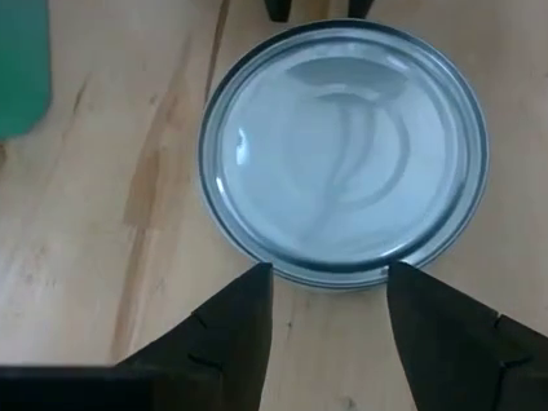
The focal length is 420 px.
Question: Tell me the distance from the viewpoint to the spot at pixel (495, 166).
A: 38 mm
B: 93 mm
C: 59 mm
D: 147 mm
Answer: D

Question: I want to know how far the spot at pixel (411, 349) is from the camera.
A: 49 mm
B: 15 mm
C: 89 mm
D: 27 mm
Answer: C

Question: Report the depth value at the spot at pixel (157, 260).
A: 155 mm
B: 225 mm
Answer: A

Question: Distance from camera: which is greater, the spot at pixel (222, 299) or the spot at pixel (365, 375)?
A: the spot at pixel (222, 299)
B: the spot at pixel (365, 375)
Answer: B

